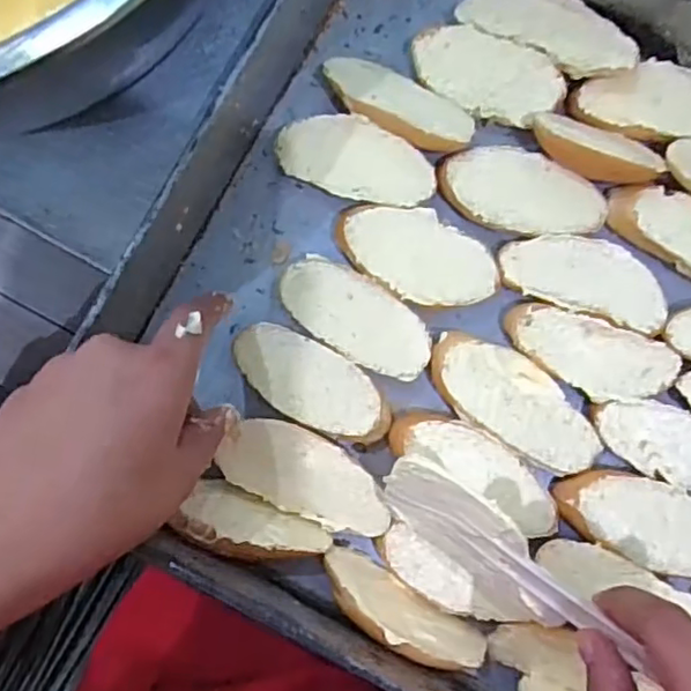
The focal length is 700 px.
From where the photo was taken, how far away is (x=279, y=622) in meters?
0.306

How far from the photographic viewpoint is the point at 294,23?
363mm

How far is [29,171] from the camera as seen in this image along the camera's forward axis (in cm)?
38.4

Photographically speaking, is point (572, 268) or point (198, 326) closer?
point (198, 326)

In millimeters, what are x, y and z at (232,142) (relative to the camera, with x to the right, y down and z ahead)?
(-60, -107, 369)

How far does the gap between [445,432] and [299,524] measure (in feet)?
0.290

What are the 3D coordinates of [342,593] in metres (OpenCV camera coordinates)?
(-0.001, 0.121, 0.341)

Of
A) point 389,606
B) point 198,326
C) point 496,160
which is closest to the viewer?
point 198,326

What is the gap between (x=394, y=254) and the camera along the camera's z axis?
371mm

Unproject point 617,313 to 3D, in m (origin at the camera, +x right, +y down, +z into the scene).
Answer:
(0.147, -0.017, 0.376)

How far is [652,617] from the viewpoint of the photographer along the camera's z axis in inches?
9.53

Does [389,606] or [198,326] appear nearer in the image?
[198,326]

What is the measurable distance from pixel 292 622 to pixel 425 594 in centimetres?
8.1

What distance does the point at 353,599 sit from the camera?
339mm

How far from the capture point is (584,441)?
37.2 cm

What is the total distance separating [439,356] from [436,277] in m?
0.042

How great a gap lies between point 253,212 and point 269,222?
0.011 m

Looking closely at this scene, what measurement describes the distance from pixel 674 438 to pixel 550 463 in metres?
0.068

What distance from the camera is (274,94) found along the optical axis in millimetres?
385

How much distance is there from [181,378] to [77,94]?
0.191 m

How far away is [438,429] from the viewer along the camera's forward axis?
0.364 meters

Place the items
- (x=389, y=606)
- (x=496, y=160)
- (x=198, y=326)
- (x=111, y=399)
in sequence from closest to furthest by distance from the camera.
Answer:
(x=111, y=399)
(x=198, y=326)
(x=389, y=606)
(x=496, y=160)

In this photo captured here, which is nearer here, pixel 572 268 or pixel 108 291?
pixel 108 291
